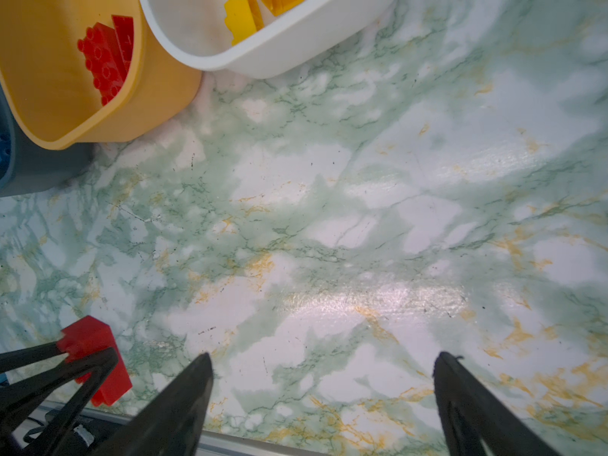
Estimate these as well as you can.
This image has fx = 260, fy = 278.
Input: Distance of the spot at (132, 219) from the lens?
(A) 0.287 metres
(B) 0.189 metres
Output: A
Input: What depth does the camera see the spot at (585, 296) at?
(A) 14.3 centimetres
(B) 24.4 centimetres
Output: A
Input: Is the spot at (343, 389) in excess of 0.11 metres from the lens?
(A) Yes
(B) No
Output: A
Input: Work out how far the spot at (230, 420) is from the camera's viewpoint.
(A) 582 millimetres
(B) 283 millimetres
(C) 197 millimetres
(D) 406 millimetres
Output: B
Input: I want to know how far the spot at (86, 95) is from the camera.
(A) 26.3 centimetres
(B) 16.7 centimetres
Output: A
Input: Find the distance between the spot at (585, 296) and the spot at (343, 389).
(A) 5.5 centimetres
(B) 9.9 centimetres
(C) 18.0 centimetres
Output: C
